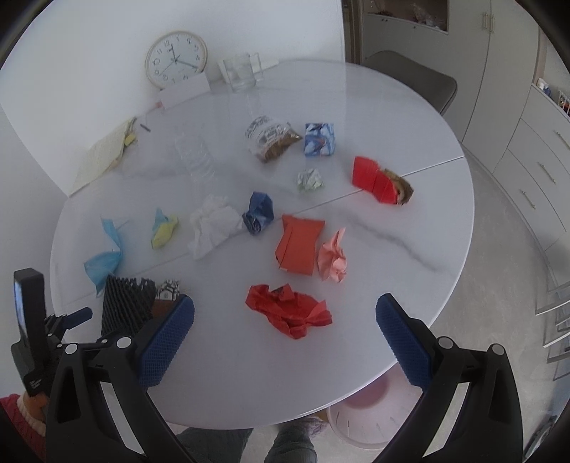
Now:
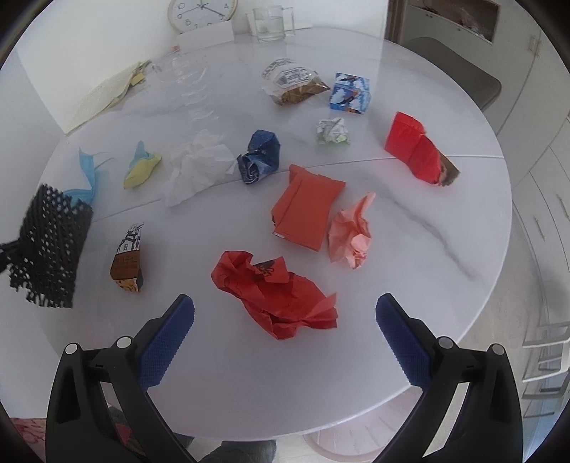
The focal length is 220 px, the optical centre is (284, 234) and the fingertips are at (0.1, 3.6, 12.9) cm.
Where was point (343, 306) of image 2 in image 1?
[335, 308]
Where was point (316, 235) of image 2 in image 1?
[308, 265]
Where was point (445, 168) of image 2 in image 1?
[402, 190]
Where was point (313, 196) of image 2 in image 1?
[302, 237]
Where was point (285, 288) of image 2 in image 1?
[293, 302]
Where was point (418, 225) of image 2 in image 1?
[384, 241]
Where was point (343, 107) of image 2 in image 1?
[315, 154]
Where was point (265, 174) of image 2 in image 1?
[265, 225]
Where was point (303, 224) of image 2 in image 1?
[298, 258]
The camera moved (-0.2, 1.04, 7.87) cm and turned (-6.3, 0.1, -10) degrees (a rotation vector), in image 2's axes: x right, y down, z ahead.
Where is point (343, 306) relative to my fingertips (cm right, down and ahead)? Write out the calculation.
In image 1: (335, 308)
Lens distortion: too large to triangulate
Estimated depth ≈ 16.1 cm
Right of the camera ≈ 4.6 cm
Down from the camera ≈ 5.6 cm
Offset = (right, down, depth) − fingertips = (4.6, 5.6, 16.1) − (0.1, 3.6, 12.9) = (4.5, 2.0, 3.2) cm
Would closing now pinch that exact spot? no
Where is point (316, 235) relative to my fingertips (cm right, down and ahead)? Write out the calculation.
In image 1: (308, 265)
Lens distortion: small
With the camera's turn undone = (308, 265) rotated by (6.3, -0.1, 10) degrees = (304, 244)
Parallax in x = 304 − 316 = -12 px
Pixels from centre = 304 − 284 = 20 px
Depth = (focal length × move right − pixels from centre × move ahead) ÷ parallax = (220 × (-0.2) − 20 × 7.87) ÷ (-12) = (-44 − 157.4) ÷ (-12) = -201.4 ÷ (-12) = 16.8 cm
Right of the camera = (x − centre x) × depth ÷ focal length = (316 − 284) × 16.8 ÷ 220 = 2.4 cm
Down from the camera = (y − centre y) × depth ÷ focal length = (235 − 234) × 16.8 ÷ 220 = 0.1 cm
Offset = (right, down, depth) − fingertips = (2.4, 0.1, 16.8) − (0.1, 3.6, 12.9) = (2.3, -3.5, 3.9) cm
Would closing now pinch that exact spot? no
